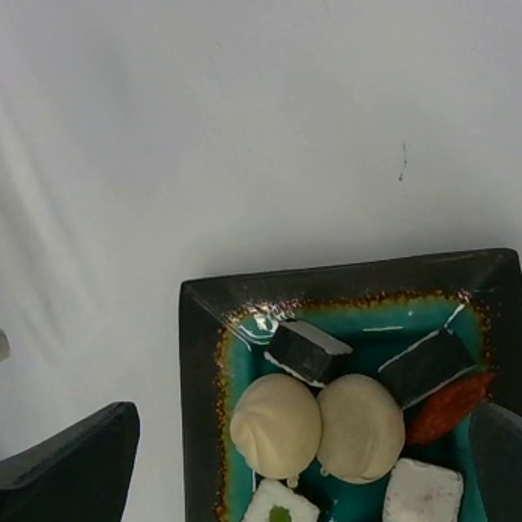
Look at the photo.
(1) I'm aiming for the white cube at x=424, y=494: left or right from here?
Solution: Should be right.
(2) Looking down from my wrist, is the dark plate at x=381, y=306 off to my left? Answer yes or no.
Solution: No.
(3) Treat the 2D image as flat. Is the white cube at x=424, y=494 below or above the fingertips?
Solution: In the 2D image, the white cube at x=424, y=494 is below the fingertips.
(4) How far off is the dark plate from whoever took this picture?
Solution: Around 347 millimeters.
